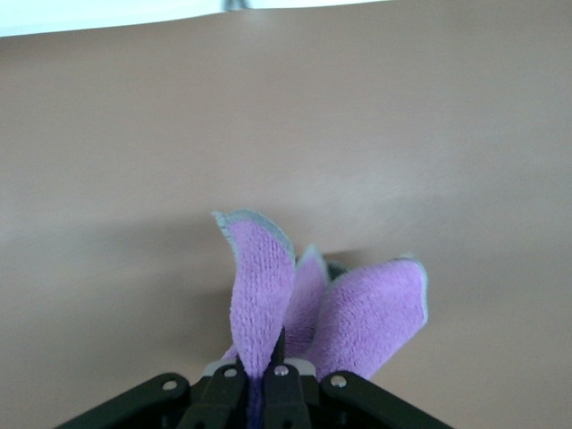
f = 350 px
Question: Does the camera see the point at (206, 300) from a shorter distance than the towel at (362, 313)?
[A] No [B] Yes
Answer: [A]

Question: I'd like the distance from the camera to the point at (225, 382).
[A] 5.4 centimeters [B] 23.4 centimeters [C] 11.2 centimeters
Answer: [C]

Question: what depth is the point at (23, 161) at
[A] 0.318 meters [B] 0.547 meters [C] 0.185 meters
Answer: [A]

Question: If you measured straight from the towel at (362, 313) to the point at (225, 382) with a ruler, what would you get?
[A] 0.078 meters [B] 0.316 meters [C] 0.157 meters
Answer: [A]

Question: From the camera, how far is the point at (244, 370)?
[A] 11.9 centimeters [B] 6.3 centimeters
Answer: [A]

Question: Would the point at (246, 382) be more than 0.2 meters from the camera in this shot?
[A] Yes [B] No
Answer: [B]

